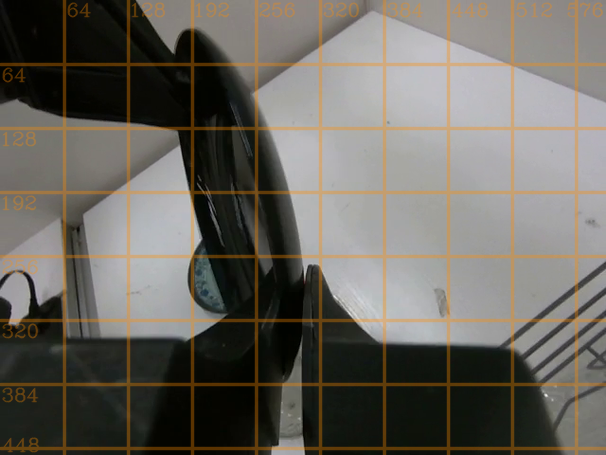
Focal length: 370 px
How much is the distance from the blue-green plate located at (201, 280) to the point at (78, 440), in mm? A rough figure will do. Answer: 487 millimetres
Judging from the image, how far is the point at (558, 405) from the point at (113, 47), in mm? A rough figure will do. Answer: 391 millimetres
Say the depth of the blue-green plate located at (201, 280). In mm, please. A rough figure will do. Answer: 495 millimetres
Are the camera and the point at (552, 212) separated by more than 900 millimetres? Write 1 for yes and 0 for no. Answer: 0
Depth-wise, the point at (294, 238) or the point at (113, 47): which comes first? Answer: The point at (294, 238)
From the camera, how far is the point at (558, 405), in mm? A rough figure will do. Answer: 295 millimetres
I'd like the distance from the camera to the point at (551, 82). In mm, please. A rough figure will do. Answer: 477 millimetres
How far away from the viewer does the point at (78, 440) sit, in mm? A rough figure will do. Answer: 28 millimetres
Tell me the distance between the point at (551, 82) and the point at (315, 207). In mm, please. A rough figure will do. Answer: 346 millimetres
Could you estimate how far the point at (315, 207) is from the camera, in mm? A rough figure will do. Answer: 504 millimetres
